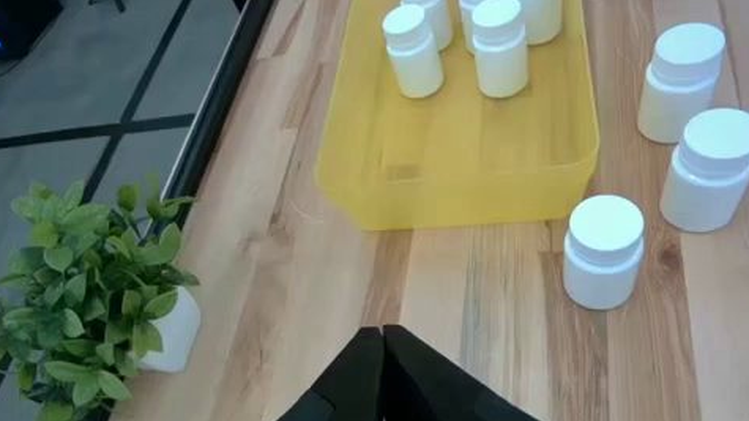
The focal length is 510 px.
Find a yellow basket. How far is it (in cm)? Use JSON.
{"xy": [456, 158], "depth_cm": 41.3}
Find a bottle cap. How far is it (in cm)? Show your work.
Location: (691, 43)
Endpoints: (688, 24), (688, 82)
Size in pixels = 82 - 24 = 58 px
Actual size: about 3.7 cm
Distance = focal length * actual size / size in pixels = 510 * 3.7 / 58 = 32.5 cm
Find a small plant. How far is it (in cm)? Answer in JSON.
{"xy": [95, 276], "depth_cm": 32.0}
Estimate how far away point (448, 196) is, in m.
0.350
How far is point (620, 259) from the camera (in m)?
0.268
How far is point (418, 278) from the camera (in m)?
0.371
